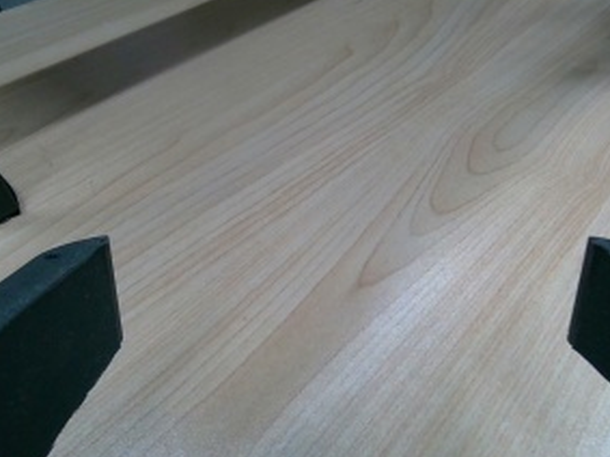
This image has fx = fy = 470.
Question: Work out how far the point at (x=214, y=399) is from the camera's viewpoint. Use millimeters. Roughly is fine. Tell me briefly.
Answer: Approximately 128mm.

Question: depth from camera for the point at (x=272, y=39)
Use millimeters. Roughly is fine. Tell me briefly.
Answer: 300mm, roughly.

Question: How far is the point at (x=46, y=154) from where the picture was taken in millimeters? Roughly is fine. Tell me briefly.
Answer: 222mm, roughly.

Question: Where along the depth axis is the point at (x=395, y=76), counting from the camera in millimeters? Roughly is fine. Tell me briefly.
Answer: 253mm.

